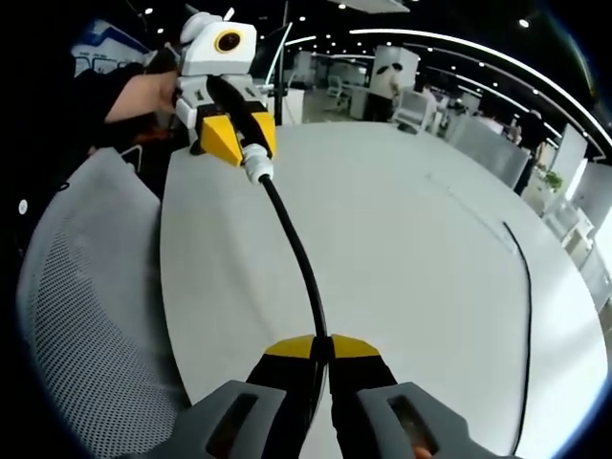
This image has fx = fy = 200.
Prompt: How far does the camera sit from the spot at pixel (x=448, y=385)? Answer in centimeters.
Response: 13.4 cm

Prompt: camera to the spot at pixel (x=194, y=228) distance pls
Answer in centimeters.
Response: 26.0 cm

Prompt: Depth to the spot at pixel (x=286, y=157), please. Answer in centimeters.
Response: 43.3 cm

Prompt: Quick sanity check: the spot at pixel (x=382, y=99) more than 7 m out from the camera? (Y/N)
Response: N

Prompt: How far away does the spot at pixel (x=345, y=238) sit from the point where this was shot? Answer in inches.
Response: 10.6 in

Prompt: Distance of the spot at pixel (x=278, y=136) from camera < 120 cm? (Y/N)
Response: Y

